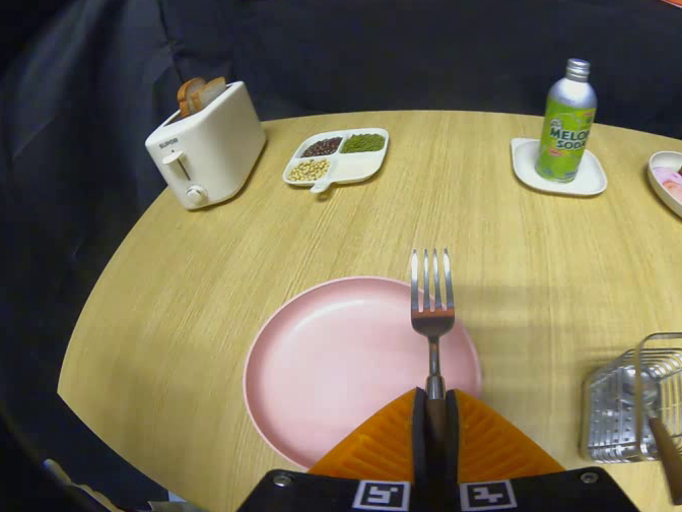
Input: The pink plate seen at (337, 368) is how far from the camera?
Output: Around 27.3cm.
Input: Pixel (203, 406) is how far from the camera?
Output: Around 27.9cm.
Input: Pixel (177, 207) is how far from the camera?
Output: Around 54.4cm.
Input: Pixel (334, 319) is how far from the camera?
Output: Around 30.6cm.
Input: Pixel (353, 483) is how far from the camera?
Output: Around 6.6cm.
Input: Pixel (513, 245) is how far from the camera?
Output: Around 32.0cm.
